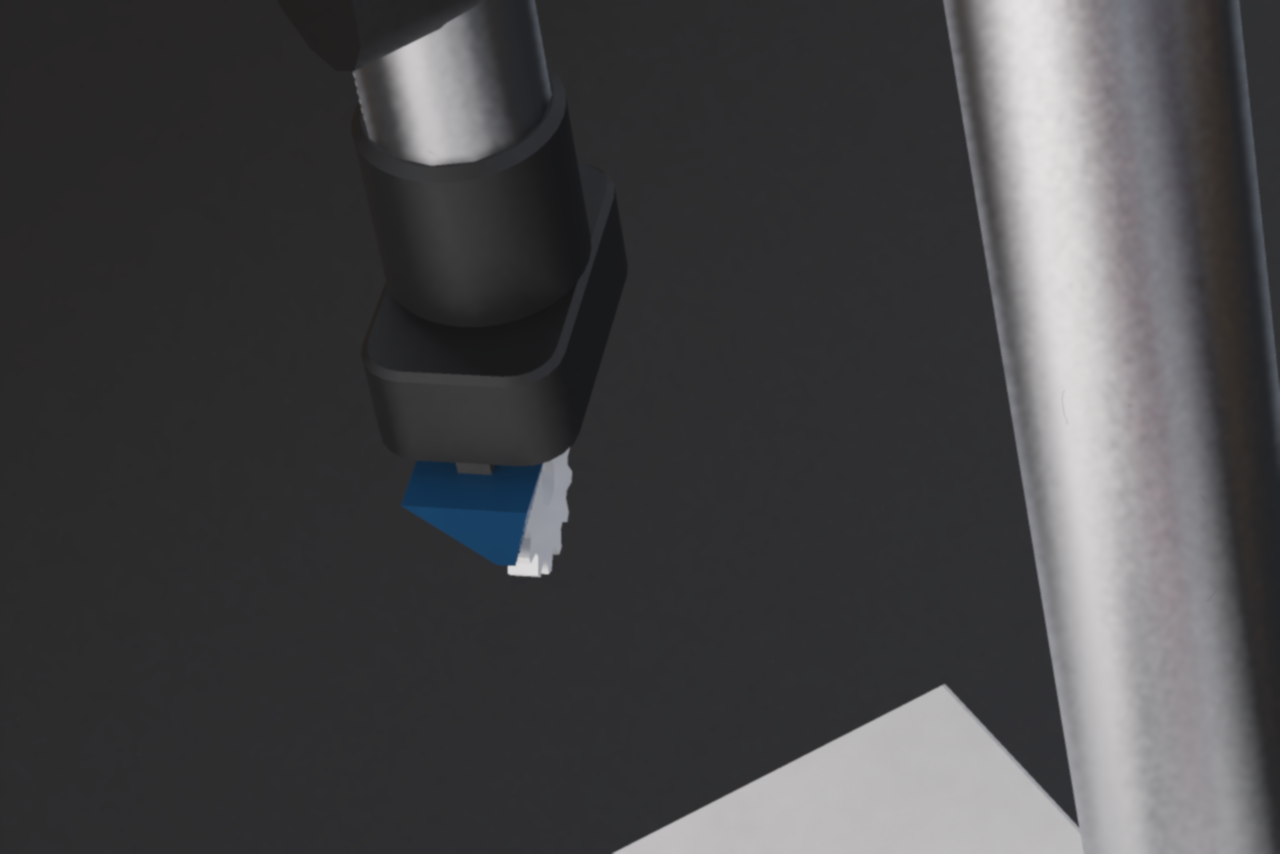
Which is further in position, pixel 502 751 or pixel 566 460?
pixel 502 751

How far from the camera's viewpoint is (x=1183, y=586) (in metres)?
0.685

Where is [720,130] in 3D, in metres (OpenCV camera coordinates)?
(0.065, -0.238, 2.850)

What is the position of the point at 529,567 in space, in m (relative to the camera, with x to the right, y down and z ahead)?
(-0.033, 0.042, 1.068)

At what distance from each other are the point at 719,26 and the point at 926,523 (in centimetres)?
67.8

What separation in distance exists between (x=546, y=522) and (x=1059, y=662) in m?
0.373

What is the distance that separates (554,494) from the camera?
3.549 ft

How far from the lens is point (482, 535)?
40.29 inches

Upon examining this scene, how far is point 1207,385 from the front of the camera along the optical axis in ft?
2.156

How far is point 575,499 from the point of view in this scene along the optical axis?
2.528 metres

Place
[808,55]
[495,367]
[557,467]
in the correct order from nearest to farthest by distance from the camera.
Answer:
1. [495,367]
2. [557,467]
3. [808,55]

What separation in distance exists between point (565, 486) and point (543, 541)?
2.8 centimetres

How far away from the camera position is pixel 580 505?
2522 millimetres

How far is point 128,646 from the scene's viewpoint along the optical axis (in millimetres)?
2496

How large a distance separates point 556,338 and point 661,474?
60.85 inches

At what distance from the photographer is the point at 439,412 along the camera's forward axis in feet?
3.251

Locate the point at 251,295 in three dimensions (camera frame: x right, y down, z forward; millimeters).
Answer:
(-306, -104, 2796)

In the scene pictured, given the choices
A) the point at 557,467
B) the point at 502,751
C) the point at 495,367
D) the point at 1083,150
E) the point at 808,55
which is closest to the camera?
the point at 1083,150

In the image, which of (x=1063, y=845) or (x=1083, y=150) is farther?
(x=1063, y=845)

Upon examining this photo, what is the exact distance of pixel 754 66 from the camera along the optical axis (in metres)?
2.912

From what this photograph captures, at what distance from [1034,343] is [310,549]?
1910 millimetres

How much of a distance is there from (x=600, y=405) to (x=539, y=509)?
1541mm

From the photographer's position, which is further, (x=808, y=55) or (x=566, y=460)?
(x=808, y=55)
